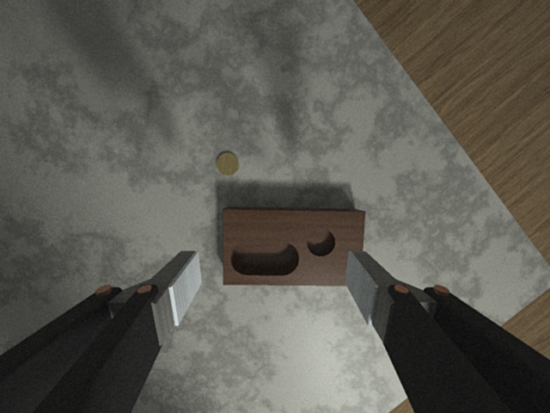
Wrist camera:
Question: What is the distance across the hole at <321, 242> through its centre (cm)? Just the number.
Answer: 2.4

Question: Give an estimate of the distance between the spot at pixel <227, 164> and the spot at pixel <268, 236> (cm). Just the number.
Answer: 7.2

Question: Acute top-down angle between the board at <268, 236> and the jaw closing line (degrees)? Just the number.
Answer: 1

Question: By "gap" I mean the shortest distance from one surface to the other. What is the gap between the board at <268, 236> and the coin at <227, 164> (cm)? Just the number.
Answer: 2.8

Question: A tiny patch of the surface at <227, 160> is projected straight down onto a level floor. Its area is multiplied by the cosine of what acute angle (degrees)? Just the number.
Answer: 0

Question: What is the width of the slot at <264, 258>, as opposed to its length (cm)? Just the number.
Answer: 2.9

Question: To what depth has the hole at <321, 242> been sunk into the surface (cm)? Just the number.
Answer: 0.8

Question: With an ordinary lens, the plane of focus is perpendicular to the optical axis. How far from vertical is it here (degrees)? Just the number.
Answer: 84

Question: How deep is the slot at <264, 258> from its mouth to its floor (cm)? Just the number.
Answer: 1.4

